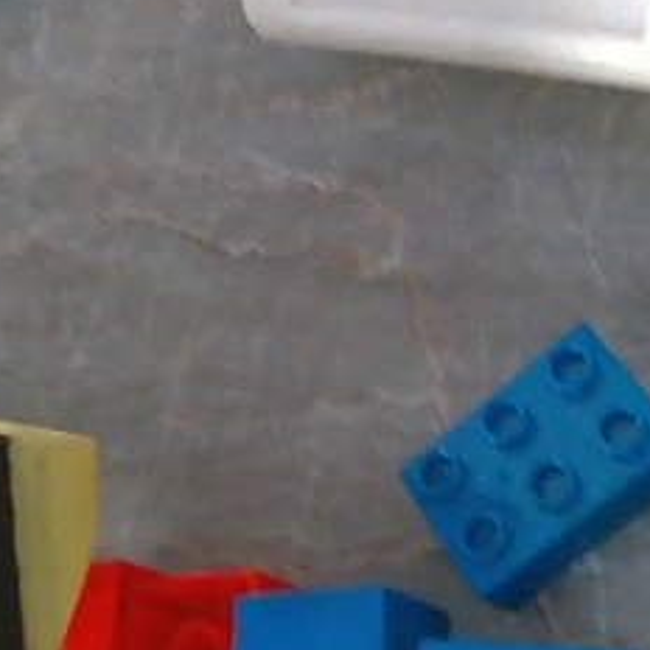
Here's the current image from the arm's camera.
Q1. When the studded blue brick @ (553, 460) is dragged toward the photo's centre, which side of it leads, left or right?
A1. Left

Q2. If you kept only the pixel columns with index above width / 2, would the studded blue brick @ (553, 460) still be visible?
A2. Yes

